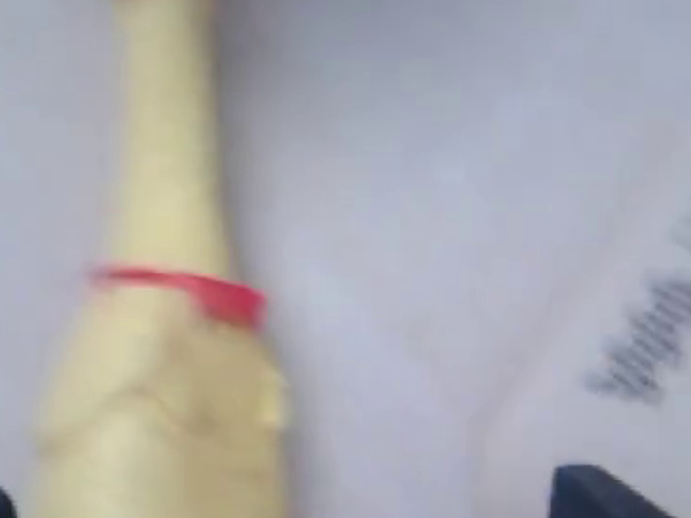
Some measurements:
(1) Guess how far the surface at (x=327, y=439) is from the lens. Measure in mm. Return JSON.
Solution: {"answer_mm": 336}
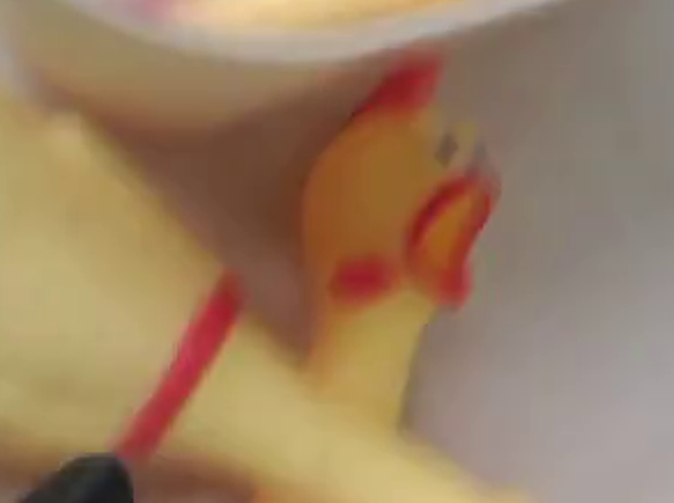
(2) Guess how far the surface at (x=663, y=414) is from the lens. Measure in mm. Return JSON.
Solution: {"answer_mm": 344}
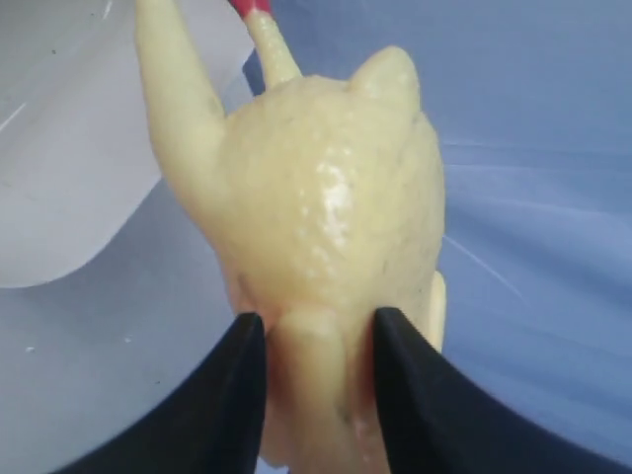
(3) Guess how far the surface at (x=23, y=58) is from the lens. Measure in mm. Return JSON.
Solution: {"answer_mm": 336}
